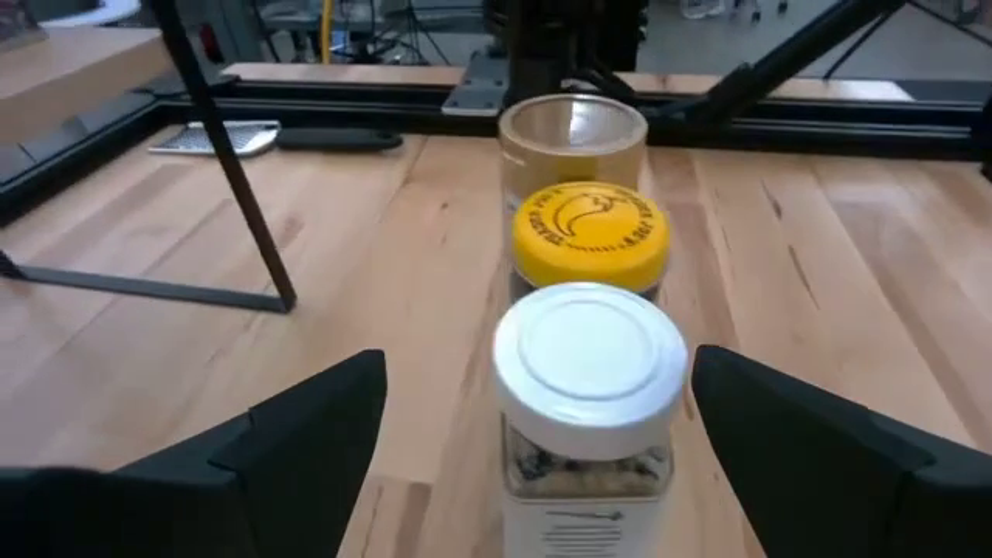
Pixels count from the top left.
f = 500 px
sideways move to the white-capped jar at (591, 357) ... Right: 0.011 m
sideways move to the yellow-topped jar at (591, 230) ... Right: 0.017 m
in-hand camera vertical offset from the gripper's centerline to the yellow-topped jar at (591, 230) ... Up: 0.019 m
